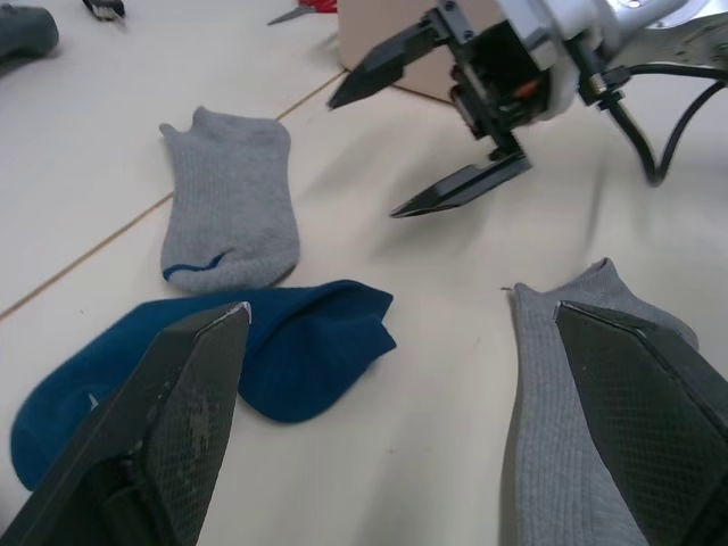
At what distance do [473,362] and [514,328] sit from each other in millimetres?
35

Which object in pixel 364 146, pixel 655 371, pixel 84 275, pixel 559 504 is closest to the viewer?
pixel 655 371

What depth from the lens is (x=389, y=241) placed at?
28.5 centimetres

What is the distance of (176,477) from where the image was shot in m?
0.063

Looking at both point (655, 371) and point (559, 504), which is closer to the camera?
point (655, 371)

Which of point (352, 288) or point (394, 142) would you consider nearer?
point (352, 288)

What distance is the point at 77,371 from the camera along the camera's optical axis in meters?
0.197

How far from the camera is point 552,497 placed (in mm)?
182

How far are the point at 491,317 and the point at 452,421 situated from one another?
0.069m

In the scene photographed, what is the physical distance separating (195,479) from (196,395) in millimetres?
13

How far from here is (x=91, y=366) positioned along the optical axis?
0.650 feet

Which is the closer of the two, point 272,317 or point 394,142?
point 272,317

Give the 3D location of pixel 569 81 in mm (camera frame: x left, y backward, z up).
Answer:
(-101, -219, 94)

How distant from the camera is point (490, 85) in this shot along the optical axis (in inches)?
9.06

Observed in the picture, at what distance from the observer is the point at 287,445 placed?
7.58 inches

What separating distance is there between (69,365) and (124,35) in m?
0.415

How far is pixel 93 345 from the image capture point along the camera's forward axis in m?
0.206

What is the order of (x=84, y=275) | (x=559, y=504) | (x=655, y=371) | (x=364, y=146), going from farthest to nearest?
(x=364, y=146) → (x=84, y=275) → (x=559, y=504) → (x=655, y=371)

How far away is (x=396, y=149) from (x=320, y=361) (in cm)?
20.8

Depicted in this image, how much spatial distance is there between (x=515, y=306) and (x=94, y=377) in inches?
8.50

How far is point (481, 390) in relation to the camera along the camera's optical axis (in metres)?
0.218

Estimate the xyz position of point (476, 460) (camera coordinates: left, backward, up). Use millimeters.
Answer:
(-49, -195, -82)

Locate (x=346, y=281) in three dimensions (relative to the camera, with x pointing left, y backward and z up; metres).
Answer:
(0.009, -0.231, -0.005)
